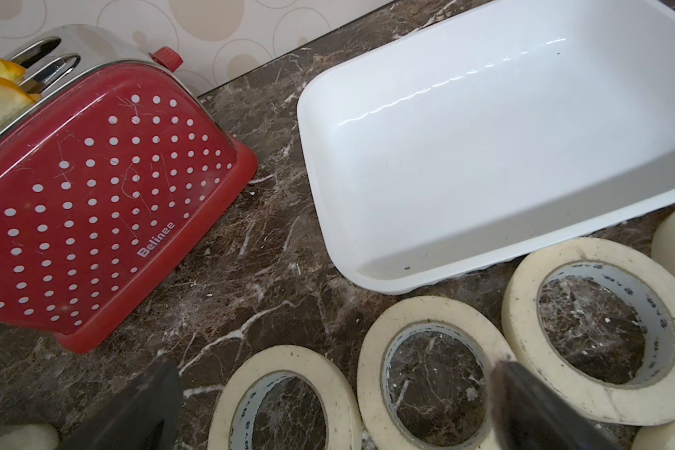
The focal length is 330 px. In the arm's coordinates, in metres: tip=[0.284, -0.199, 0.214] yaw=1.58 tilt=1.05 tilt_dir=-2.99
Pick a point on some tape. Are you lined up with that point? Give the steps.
Tape: pixel (521, 315)
Spot straight below the gripper: (392, 401)
Offset right in the picture: about 0.100 m
Offset up in the picture: about 0.049 m
Picture right, in the arm's axes = (cos(yaw), sin(yaw)) = (cos(1.58), sin(1.58)) = (-0.009, 1.000)
Picture up, in the arm's axes = (-sin(yaw), cos(yaw)) = (-1.000, -0.009)
Move = offset right * picture right + offset up * picture up = 0.100 * (-0.009, 1.000) + 0.049 * (-1.000, -0.009) = (-0.050, 0.100) m
New position = tip + move = (0.284, -0.199) + (-0.050, 0.100) = (0.234, -0.099) m
Distance to move = sqrt((-0.050)^2 + 0.100^2) = 0.112 m
Lined up (within 0.02 m)? 0.112 >= 0.02, so no
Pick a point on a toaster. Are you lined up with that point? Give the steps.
Toaster: pixel (75, 225)
Spot straight below the gripper: (392, 401)
Offset right in the picture: about -0.249 m
Offset up in the picture: about 0.119 m
Picture right, in the arm's axes = (cos(yaw), sin(yaw)) = (cos(1.58), sin(1.58)) = (-0.009, 1.000)
Picture up, in the arm's axes = (-sin(yaw), cos(yaw)) = (-1.000, -0.009)
Move = offset right * picture right + offset up * picture up = -0.249 * (-0.009, 1.000) + 0.119 * (-1.000, -0.009) = (-0.117, -0.250) m
New position = tip + move = (0.284, -0.199) + (-0.117, -0.250) = (0.167, -0.449) m
Distance to move = sqrt((-0.117)^2 + (-0.250)^2) = 0.276 m
Lined up (within 0.02 m)? 0.276 >= 0.02, so no
